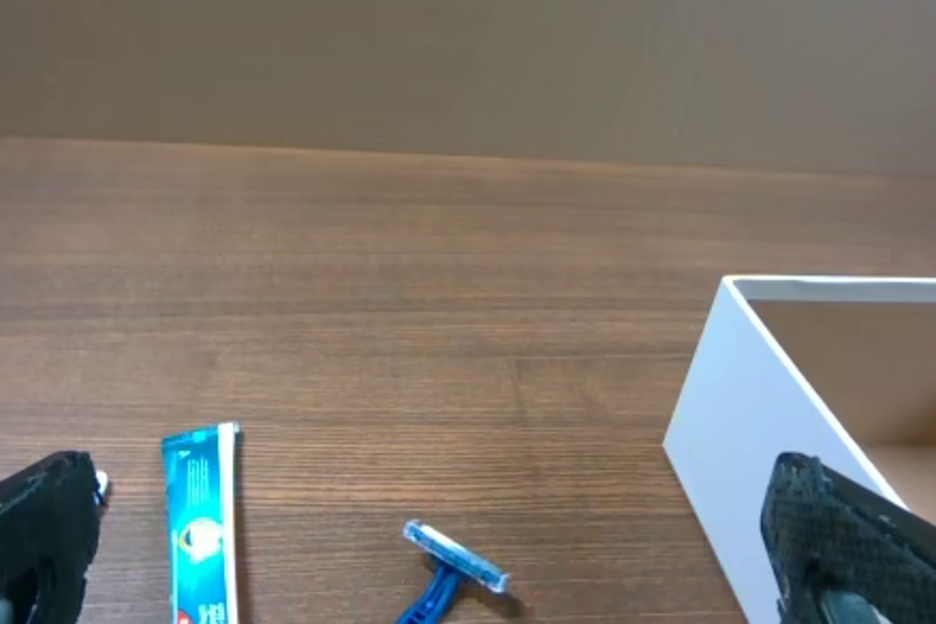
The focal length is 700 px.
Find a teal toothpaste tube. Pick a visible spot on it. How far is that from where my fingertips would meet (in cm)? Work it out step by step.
Where the fingertips would meet: pixel (428, 486), depth: about 9.5 cm
Teal toothpaste tube: pixel (199, 451), depth: about 30.3 cm
Forward = object depth - fingertip depth = 30.3 - 9.5 = 20.8 cm
Right of the fingertips: about -10.2 cm
Down from the fingertips: about 5.9 cm
Distance = sqrt(forward^2 + right^2 + down^2) = sqrt(20.8^2 + (-10.2)^2 + 5.9^2) = 23.9 cm
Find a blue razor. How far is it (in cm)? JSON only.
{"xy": [464, 563], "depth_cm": 25.9}
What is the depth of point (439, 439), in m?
0.334
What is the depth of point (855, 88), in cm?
61.3
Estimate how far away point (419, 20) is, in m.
0.559
